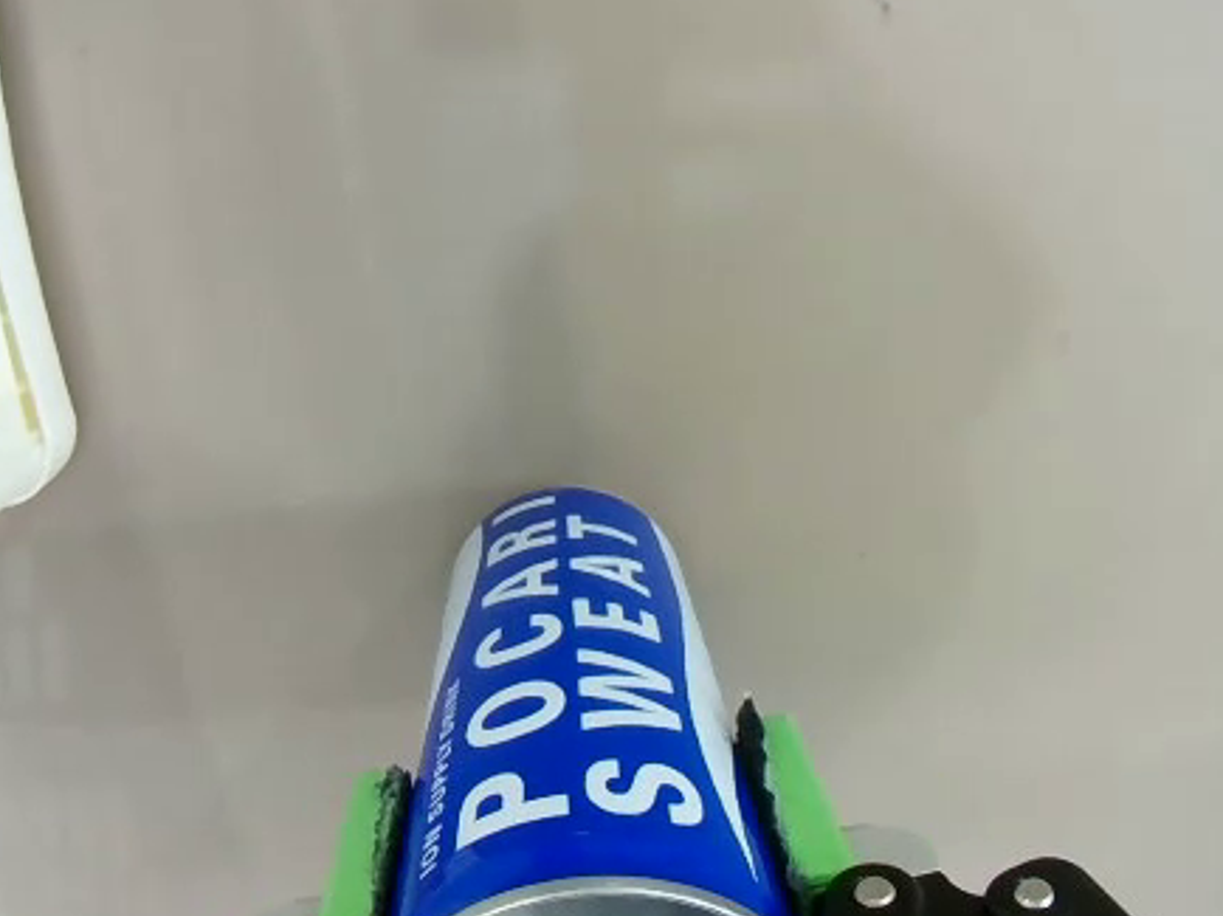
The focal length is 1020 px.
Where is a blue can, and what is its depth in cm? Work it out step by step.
Location: (581, 759)
Edges: (404, 832), (748, 793)
Apparent size = √((748 − 404)² + (832 − 793)²) = 346 px
Physical size ≈ 4.4 cm
Depth = focal length × physical size / apparent size = 1020 × 4.4 / 346 = 13.0 cm
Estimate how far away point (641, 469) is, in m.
0.224
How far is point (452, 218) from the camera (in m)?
0.205
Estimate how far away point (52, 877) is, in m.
0.275
